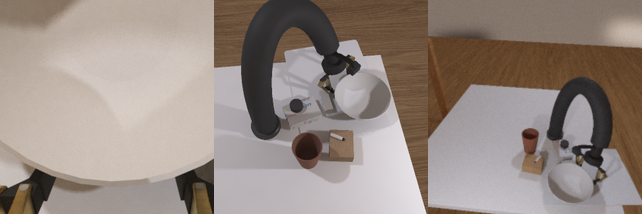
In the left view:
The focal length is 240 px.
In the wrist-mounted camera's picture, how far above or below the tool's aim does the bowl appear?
Up 5.1 cm.
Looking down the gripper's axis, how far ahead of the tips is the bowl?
2.2 cm.
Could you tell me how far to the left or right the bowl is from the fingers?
Right 0.5 cm.
